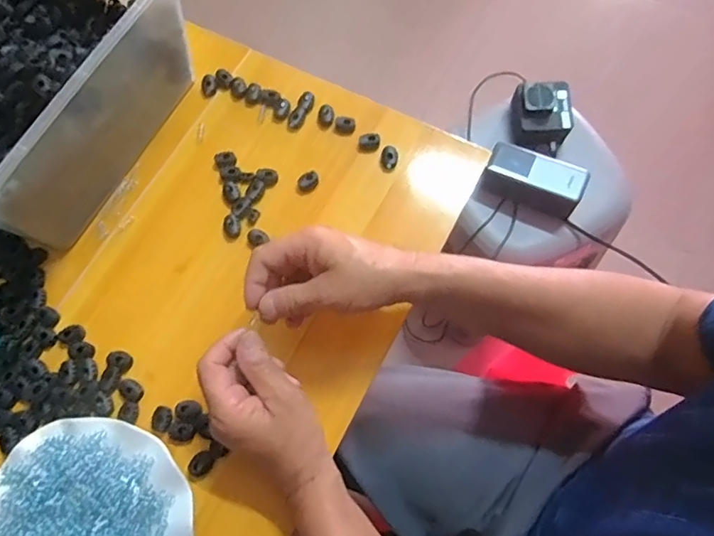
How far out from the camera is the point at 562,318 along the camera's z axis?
0.400 metres

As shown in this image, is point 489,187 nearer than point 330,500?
No

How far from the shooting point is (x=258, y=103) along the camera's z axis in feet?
1.829

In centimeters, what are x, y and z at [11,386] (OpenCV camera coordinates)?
(-31.1, 10.6, 45.7)

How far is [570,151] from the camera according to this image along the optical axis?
745mm

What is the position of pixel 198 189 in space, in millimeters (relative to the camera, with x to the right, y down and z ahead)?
(-164, -81, 528)

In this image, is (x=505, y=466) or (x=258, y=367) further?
(x=505, y=466)

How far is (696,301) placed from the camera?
381mm

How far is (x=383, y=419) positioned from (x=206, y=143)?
1.127 ft

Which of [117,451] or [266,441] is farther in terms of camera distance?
[117,451]

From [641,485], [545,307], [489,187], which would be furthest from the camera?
[489,187]

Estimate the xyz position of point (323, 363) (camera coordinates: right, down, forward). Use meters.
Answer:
(-0.033, 0.093, 0.499)

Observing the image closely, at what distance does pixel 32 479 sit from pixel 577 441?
47.6 cm

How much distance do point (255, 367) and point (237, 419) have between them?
0.041m

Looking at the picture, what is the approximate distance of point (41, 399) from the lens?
45.2 centimetres

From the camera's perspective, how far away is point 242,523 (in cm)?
42.4

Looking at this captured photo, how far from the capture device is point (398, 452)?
1.697 ft

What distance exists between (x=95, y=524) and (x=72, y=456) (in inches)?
2.28

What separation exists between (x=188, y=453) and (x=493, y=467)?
0.283 meters

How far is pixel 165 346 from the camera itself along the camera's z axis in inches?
18.87

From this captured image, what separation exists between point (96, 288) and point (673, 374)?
501mm

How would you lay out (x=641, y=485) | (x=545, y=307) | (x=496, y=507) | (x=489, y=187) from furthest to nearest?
(x=489, y=187) > (x=496, y=507) > (x=545, y=307) > (x=641, y=485)

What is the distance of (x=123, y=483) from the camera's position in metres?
0.410
